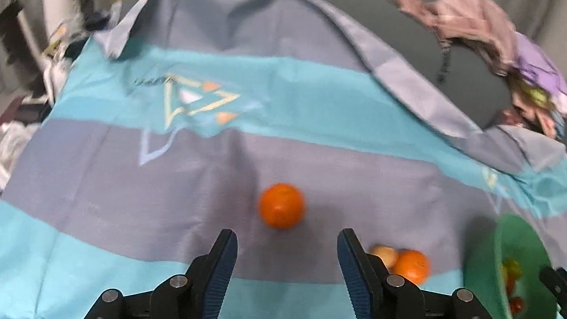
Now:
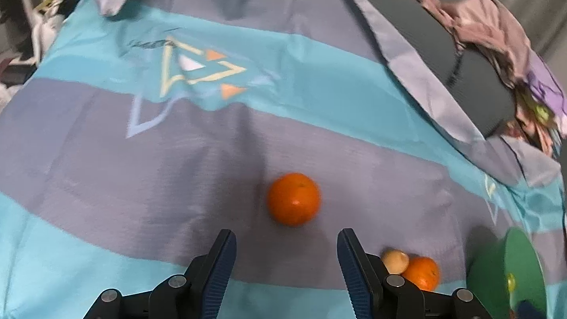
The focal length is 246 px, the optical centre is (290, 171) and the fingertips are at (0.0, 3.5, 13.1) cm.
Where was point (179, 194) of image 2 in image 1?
[183, 208]
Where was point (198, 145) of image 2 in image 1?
[198, 167]
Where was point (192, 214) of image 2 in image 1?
[194, 222]
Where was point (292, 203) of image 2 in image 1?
[278, 208]
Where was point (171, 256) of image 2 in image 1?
[178, 259]
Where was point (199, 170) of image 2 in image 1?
[199, 187]
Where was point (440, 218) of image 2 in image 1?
[430, 212]
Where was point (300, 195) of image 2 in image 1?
[284, 201]
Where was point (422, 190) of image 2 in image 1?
[410, 188]
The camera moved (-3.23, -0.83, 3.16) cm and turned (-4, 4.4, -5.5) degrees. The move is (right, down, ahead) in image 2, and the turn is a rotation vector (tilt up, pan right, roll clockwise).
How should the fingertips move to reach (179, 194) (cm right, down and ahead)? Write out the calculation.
Match in image 1: (183, 208)
Lens distortion: small
Without the rotation = (183, 208) rotated by (4, -4.4, 5.5) degrees = (158, 180)
Parallax in x = 158 − 179 = -21 px
Pixels from centre = 158 − 290 = -132 px
Depth = (focal length × move right − pixels from centre × move ahead) / parallax = (246 × (-3.23) − (-132) × 3.16) / (-21) = (-794.58 − (-417.12)) / (-21) = -377.46 / (-21) = 18.0 cm
Right of the camera ≈ -8.8 cm
Down from the camera ≈ 1.8 cm
Offset = (right, down, depth) − fingertips = (-8.8, 1.8, 18.0) − (0.0, 3.5, 13.1) = (-8.8, -1.7, 4.9) cm
Between the fingers? no
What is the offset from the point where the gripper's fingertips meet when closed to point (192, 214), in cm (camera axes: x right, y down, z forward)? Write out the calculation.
Match in image 1: (194, 222)
Lens distortion: too large to triangulate
Depth by eye ≈ 16.4 cm
Right of the camera ≈ -7.0 cm
Down from the camera ≈ 3.1 cm
Offset = (right, down, depth) − fingertips = (-7.0, 3.1, 16.4) − (0.0, 3.5, 13.1) = (-7.0, -0.4, 3.3) cm
Between the fingers? no
